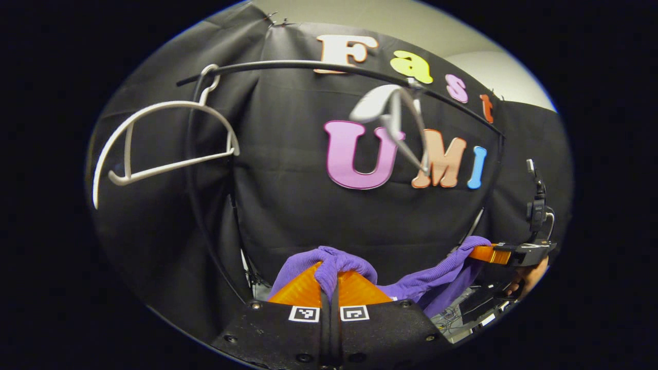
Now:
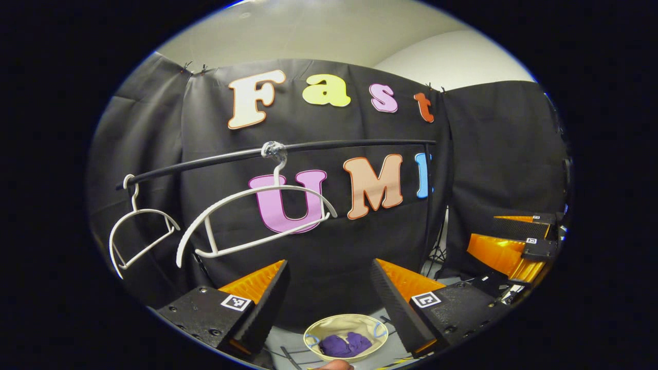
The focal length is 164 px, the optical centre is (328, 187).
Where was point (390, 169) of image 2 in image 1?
[455, 151]
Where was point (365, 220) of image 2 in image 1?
[422, 193]
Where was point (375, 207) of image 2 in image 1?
[435, 183]
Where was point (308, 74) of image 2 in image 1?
[395, 48]
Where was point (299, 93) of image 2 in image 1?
[388, 61]
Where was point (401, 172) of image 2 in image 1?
[462, 157]
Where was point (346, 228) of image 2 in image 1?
[403, 197]
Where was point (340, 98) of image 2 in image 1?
[423, 76]
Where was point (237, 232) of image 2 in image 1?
[295, 175]
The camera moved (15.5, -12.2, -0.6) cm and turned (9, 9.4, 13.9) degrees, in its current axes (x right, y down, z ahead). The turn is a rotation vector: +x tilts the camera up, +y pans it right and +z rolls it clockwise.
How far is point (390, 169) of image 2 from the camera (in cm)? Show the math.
Match in image 1: (455, 151)
Lens distortion: too large to triangulate
Depth ≈ 71.6 cm
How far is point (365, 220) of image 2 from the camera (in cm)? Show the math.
Match in image 1: (422, 193)
Lens distortion: too large to triangulate
Depth ≈ 70.8 cm
